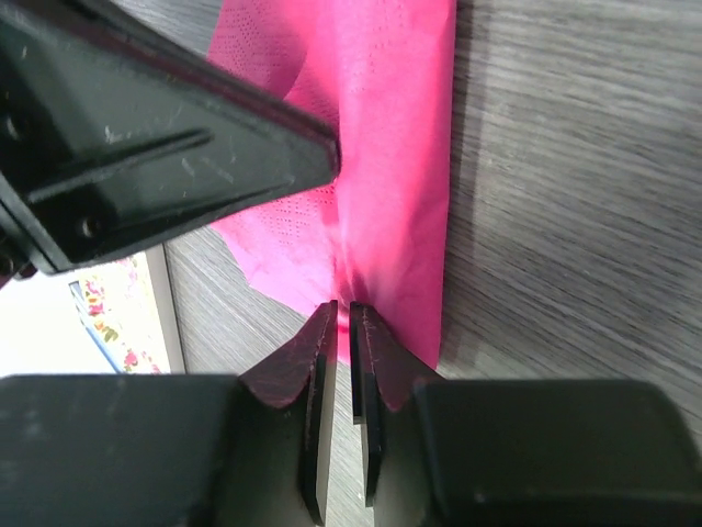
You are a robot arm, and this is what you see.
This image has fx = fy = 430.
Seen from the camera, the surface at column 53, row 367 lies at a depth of 66 cm.
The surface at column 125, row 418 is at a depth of 3 cm.
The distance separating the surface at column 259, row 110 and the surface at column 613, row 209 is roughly 9 cm.
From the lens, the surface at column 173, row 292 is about 31 cm away.
